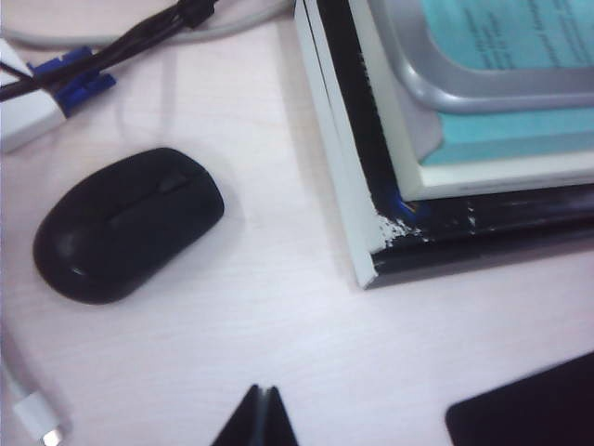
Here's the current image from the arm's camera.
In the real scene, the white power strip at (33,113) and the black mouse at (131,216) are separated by 8.9 centimeters, point to point.
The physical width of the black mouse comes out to 6.0 centimeters.
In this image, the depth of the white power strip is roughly 23.6 centimeters.
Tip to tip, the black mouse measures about 9.6 centimeters.
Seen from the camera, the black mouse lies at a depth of 21.2 centimeters.
